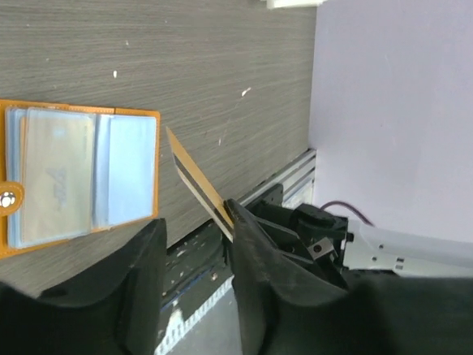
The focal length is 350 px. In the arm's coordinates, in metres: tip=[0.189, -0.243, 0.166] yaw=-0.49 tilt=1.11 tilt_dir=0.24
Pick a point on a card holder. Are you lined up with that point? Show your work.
Card holder: pixel (123, 189)
Going straight down, the gripper lands at: (13, 183)
Gap right in the picture ≈ 0.094 m
Gap up in the picture ≈ -0.023 m
Picture right, in the arm's axes = (cos(yaw), sin(yaw)) = (cos(-0.49), sin(-0.49)) = (0.882, -0.471)
Picture up, in the arm's axes = (-sin(yaw), cos(yaw)) = (0.471, 0.882)
Move = gap right × picture right + gap up × picture up = 0.094 × (0.882, -0.471) + (-0.023) × (0.471, 0.882) = (0.072, -0.065) m
New position = tip + move = (0.189, -0.243) + (0.072, -0.065) = (0.261, -0.308) m
Length of the move = √(0.072² + (-0.065)²) = 0.097 m
Lined up (within 0.02 m)? 0.097 ≥ 0.02, so no
